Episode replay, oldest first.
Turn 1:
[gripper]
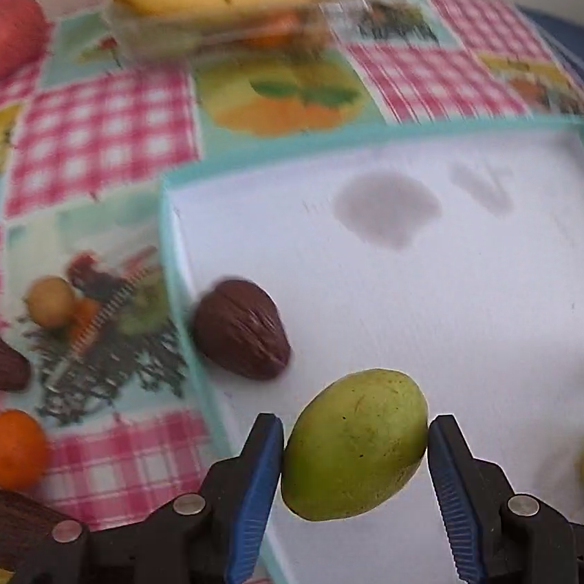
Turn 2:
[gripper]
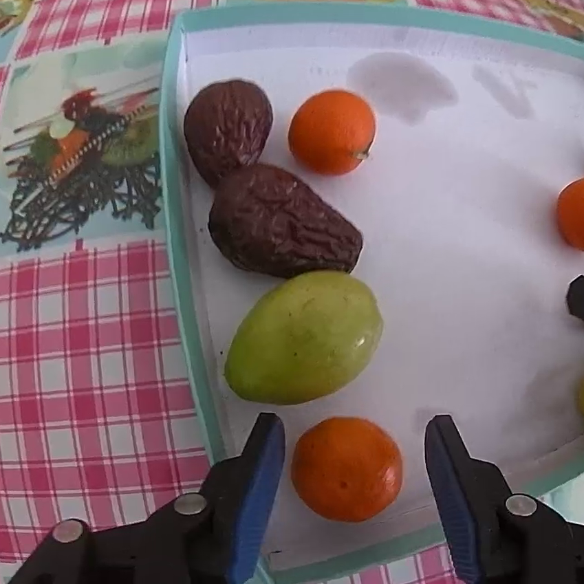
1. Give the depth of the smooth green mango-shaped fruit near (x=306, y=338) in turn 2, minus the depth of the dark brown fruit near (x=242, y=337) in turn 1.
-1.5 inches
